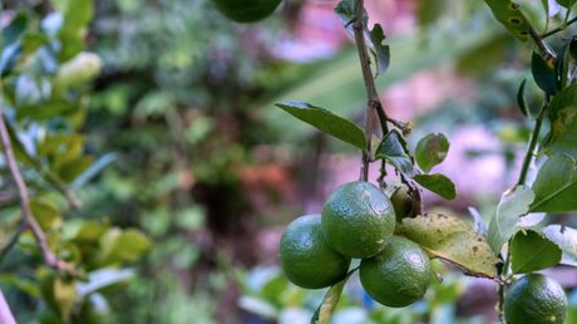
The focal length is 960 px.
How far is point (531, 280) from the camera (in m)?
0.576
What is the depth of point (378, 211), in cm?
54.3
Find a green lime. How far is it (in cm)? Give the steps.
Pixel: (358, 220)
Endpoints: (356, 256), (360, 182)
Span in pixels = sqrt((360 - 356)^2 + (256 - 182)^2) = 74 px
Actual span: about 4.2 cm
Depth = focal length * actual span / span in pixels = 960 * 4.2 / 74 = 54.5 cm
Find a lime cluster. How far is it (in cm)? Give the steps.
Pixel: (360, 240)
Endpoints: (287, 226), (432, 270)
Span in pixels = sqrt((432 - 287)^2 + (270 - 226)^2) = 152 px
Actual span: about 8.8 cm
Depth = focal length * actual span / span in pixels = 960 * 8.8 / 152 = 55.6 cm
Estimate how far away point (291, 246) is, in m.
0.585
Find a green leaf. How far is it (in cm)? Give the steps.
Pixel: (450, 243)
Endpoints: (404, 219), (494, 265)
Span in pixels = sqrt((494 - 404)^2 + (265 - 219)^2) = 101 px
Actual span: about 6.1 cm
Depth = focal length * actual span / span in pixels = 960 * 6.1 / 101 = 58.0 cm
